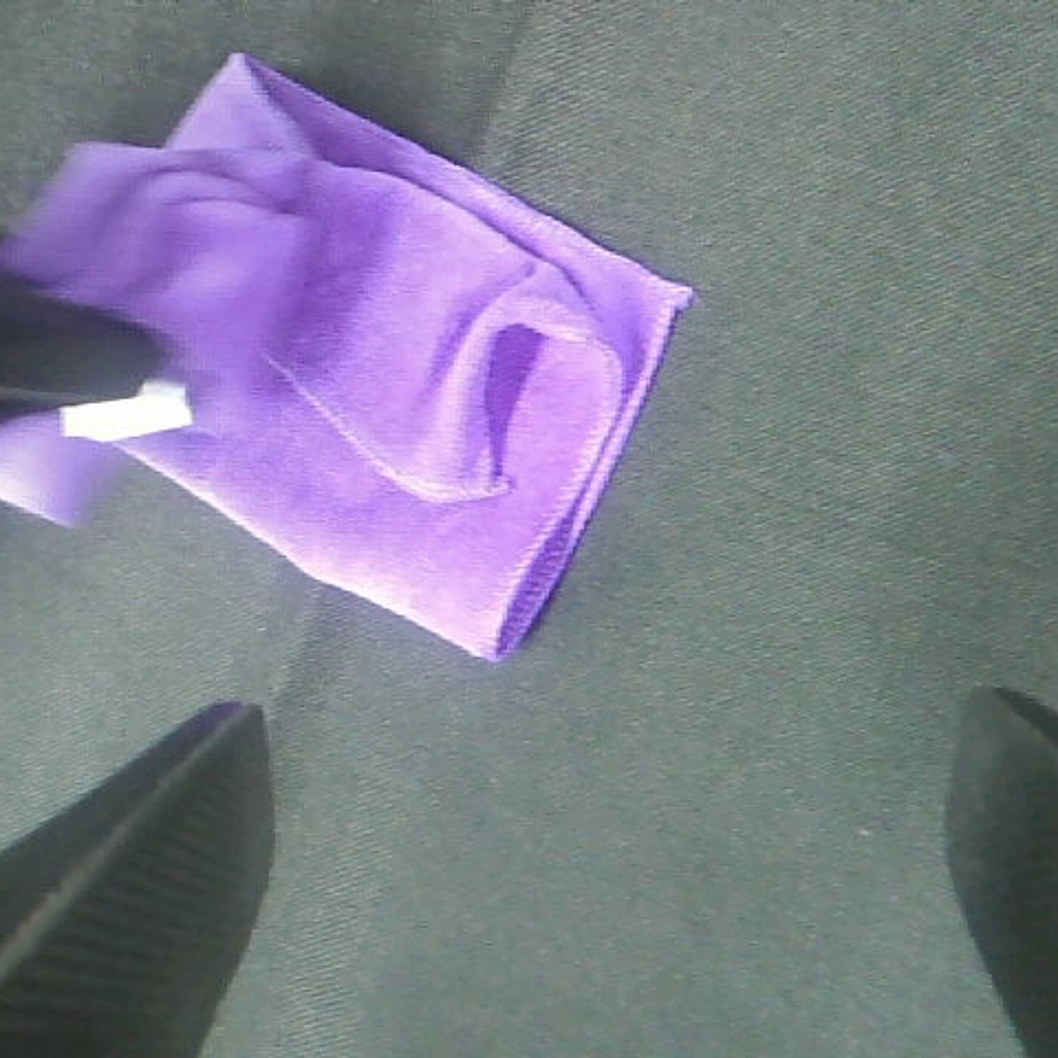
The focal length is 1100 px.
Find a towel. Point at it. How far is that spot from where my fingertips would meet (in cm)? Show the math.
Where the fingertips would meet: pixel (606, 777), depth: about 12.0 cm
Towel: pixel (415, 362), depth: about 33.8 cm
Ahead = object depth - fingertip depth = 33.8 - 12.0 = 21.8 cm
Right of the fingertips: about -5.8 cm
Down from the fingertips: about -7.1 cm
Total distance = sqrt(ahead^2 + right^2 + down^2) = sqrt(21.8^2 + (-5.8)^2 + (-7.1)^2) = 23.6 cm
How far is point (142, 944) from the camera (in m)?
0.090
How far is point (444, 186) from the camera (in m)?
0.344
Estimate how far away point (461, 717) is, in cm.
34.8
